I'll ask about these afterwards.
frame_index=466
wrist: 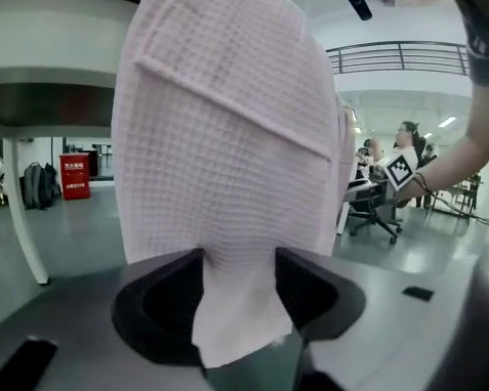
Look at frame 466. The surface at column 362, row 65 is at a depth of 7.8 ft.
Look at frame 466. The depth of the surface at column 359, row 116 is 14.2 ft.
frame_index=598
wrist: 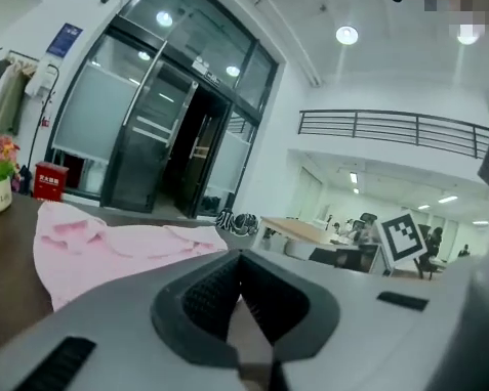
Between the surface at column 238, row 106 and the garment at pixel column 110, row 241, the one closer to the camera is the garment at pixel column 110, row 241.
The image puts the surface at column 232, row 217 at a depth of 10.4 ft.
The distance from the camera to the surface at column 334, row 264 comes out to 0.6 ft.
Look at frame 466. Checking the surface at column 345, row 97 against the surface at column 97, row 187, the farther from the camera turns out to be the surface at column 345, row 97.
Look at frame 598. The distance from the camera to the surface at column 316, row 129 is 12.6 ft.
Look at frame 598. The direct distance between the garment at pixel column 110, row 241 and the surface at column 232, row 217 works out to 9.4 ft.
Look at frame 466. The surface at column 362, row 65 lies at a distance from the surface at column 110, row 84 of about 16.8 ft.
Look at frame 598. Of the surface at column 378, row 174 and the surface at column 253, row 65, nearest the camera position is the surface at column 253, row 65.
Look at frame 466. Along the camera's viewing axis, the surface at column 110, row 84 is 4.9 ft out.
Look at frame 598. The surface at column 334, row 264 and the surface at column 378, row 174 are 16.4 ft apart.
